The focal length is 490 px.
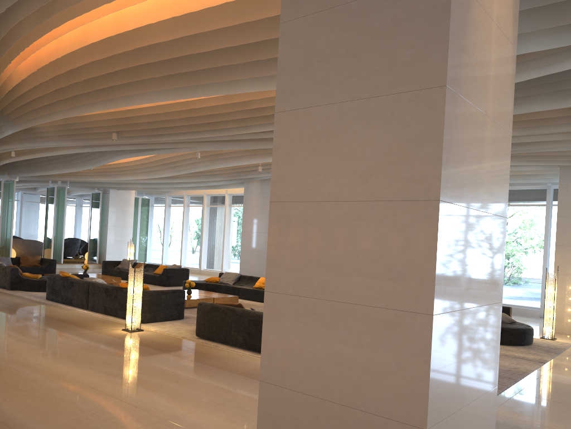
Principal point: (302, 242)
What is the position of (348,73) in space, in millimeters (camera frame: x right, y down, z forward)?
(288, -1058, 3090)

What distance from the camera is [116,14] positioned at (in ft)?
19.1

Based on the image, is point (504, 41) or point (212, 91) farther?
point (212, 91)

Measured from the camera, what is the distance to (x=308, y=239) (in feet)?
10.6

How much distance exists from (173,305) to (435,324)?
23.9 feet

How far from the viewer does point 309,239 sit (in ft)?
10.6

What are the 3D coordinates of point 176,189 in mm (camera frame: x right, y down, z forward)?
(-5189, -2218, 20341)

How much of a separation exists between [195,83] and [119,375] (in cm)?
374

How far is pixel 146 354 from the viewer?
21.6 feet

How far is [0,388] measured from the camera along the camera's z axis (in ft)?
16.0

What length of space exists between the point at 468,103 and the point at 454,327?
1.33m

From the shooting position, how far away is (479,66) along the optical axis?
3.08 metres

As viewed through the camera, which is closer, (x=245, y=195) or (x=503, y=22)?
(x=503, y=22)

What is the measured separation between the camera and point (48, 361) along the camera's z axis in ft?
19.6

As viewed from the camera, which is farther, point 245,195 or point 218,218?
point 218,218

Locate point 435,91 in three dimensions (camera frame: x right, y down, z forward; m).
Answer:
(0.73, -0.84, 2.73)

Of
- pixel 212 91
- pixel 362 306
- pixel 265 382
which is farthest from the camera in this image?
pixel 212 91

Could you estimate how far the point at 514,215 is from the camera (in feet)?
45.2

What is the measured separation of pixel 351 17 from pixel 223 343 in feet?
18.1

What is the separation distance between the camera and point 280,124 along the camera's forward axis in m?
3.43

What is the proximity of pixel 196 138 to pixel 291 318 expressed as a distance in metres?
7.26

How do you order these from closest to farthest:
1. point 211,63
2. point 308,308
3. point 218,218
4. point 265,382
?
point 308,308 → point 265,382 → point 211,63 → point 218,218

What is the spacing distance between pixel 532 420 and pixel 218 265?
1741 cm
